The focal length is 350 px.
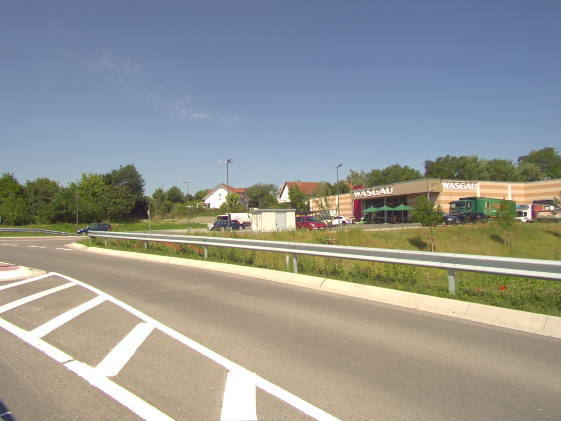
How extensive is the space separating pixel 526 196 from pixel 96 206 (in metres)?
82.9

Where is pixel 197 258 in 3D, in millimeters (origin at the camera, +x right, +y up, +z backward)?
(-2944, -1655, -12200)

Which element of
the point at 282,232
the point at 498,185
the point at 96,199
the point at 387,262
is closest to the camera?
the point at 387,262

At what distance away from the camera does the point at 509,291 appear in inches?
829

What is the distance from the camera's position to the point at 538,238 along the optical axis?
3830 cm

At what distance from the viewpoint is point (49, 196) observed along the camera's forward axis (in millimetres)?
73784

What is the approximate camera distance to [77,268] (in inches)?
399

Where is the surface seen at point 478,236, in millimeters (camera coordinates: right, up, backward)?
(19188, -2519, -35681)

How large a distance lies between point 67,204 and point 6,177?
787 inches

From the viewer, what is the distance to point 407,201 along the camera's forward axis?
60.8m

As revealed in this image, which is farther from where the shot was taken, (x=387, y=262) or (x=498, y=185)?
(x=498, y=185)

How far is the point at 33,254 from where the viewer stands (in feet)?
47.0

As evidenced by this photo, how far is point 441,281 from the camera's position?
79.4ft

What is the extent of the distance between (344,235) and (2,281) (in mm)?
23714

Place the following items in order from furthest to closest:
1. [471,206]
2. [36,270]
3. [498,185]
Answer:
[498,185] > [471,206] > [36,270]

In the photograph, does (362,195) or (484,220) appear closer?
(484,220)

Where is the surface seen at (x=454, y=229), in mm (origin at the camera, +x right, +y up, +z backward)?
(17135, -1863, -36095)

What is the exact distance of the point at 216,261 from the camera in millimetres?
11623

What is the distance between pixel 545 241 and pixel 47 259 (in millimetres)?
43833

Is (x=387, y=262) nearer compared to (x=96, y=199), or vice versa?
(x=387, y=262)

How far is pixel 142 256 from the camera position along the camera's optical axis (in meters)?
13.3

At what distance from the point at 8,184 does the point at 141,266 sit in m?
81.3

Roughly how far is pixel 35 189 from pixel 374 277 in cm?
7862
